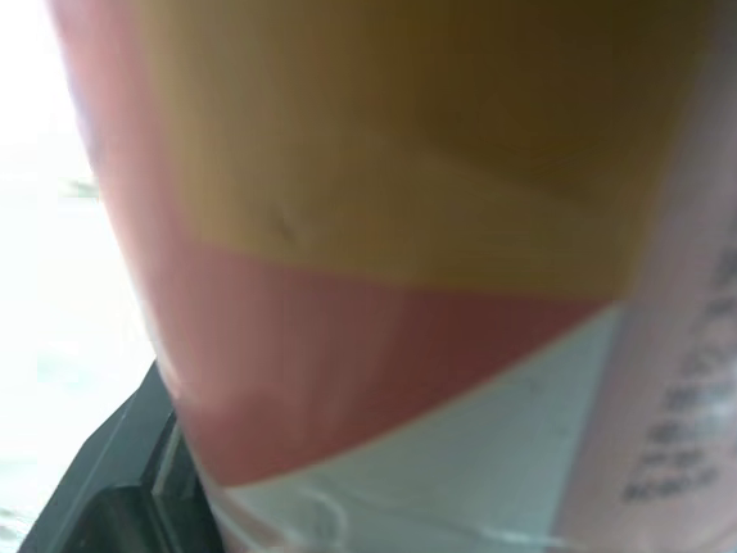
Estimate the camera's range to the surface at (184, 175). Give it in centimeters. The surface at (184, 175) sits about 6.3cm away.
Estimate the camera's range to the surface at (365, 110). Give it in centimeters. The surface at (365, 110) sits about 5.7cm away.
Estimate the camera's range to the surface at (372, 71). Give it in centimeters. The surface at (372, 71) sits about 5.6cm away.
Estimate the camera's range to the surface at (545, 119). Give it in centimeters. The surface at (545, 119) sits about 6.1cm away.
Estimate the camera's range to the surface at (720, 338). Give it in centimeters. The surface at (720, 338) sits about 8.5cm away.
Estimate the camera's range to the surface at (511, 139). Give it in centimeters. The surface at (511, 139) sits about 6.0cm away.
